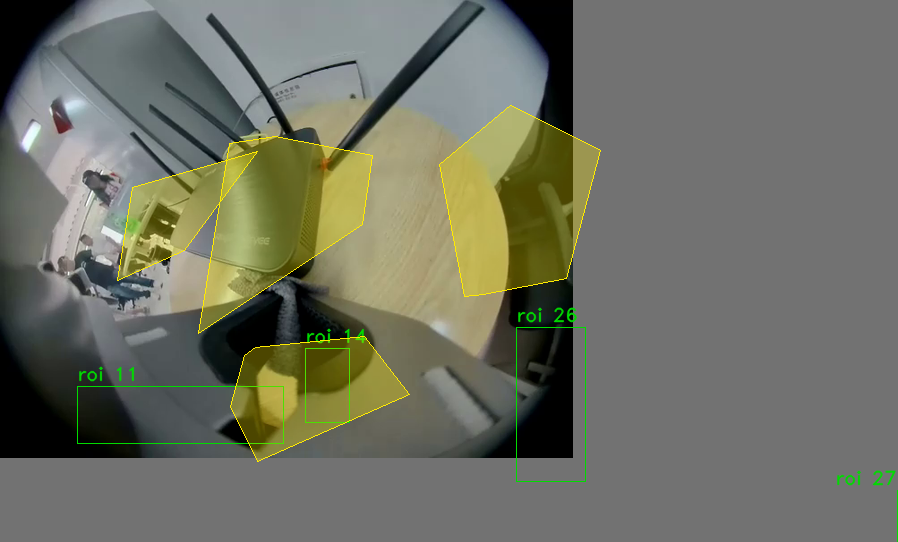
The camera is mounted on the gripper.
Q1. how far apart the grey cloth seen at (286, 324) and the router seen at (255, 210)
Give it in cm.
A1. 9.5 centimetres

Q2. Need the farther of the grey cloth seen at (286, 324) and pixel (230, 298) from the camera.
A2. pixel (230, 298)

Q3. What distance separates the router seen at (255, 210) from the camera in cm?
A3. 11.6 centimetres

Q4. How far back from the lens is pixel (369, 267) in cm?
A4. 9.4 centimetres

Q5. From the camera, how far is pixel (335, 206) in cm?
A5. 13.1 centimetres

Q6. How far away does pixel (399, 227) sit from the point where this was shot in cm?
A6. 9.3 centimetres

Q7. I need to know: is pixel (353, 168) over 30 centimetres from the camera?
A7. no

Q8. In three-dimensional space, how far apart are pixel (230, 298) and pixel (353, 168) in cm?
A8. 20.8 centimetres

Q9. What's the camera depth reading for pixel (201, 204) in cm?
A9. 18.2 centimetres

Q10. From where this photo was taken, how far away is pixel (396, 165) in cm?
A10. 11.5 centimetres

